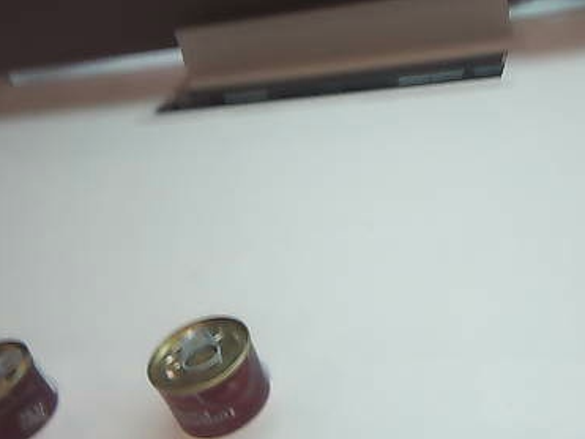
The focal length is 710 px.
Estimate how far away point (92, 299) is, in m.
0.505
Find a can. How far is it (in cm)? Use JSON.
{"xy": [207, 373], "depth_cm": 35.8}
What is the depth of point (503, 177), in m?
0.506
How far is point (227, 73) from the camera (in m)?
0.809
